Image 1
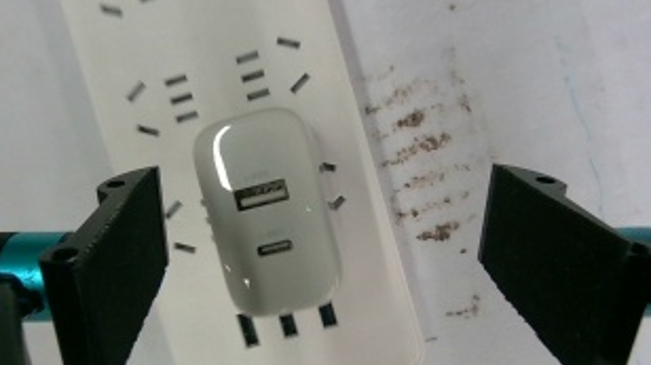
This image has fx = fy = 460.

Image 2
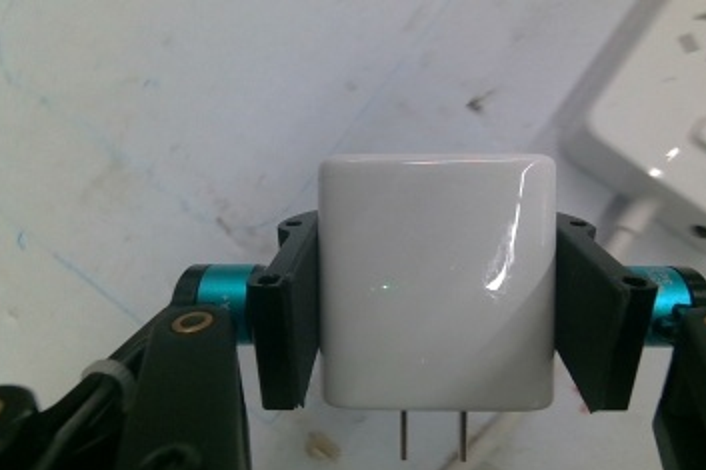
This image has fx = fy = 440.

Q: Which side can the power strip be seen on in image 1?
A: left
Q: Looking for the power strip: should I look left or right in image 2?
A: right
